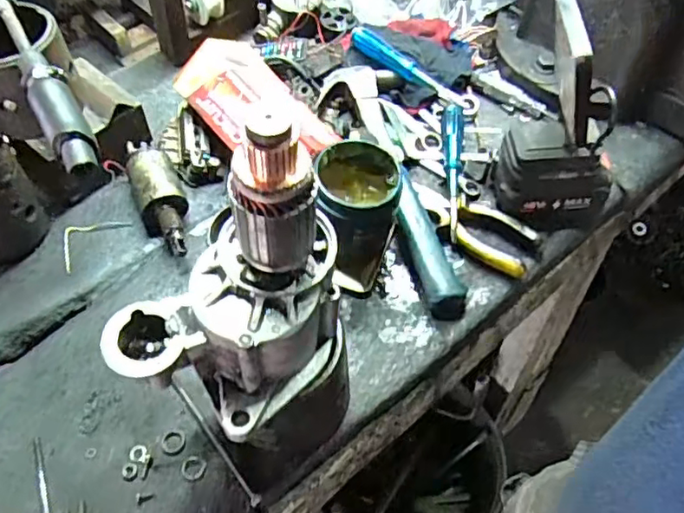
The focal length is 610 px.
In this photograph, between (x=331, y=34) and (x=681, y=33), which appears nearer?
(x=681, y=33)

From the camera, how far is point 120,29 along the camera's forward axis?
101.0 centimetres

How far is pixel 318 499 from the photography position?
1.876ft

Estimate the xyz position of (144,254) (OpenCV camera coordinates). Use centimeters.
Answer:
(-21.4, -0.2, 65.9)

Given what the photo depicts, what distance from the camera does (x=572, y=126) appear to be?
1.780 ft

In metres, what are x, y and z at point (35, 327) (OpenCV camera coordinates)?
(-0.311, 0.072, 0.616)

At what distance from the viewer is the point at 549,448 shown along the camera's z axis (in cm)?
138.2

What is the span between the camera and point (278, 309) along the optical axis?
1.330 ft

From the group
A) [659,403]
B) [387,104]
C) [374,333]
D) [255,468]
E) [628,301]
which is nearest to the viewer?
[659,403]

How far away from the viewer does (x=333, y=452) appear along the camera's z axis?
556 millimetres

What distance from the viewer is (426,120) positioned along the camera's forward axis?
0.763 m

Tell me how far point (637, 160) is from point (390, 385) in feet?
1.368

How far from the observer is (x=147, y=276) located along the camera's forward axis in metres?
0.648

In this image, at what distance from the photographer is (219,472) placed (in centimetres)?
53.4

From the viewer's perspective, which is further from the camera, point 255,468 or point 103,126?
point 103,126

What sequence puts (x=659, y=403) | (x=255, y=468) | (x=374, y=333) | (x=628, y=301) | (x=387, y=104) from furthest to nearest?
(x=628, y=301) → (x=387, y=104) → (x=374, y=333) → (x=255, y=468) → (x=659, y=403)

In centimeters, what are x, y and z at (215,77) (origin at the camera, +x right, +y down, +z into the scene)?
(-14.0, -19.8, 67.2)

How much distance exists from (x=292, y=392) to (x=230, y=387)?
4.5 centimetres

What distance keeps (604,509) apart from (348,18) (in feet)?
2.276

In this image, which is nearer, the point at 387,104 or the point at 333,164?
the point at 333,164

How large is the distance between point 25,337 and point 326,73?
0.456 metres

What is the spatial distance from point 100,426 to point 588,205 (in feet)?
1.759

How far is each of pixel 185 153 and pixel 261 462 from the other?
36.0 cm
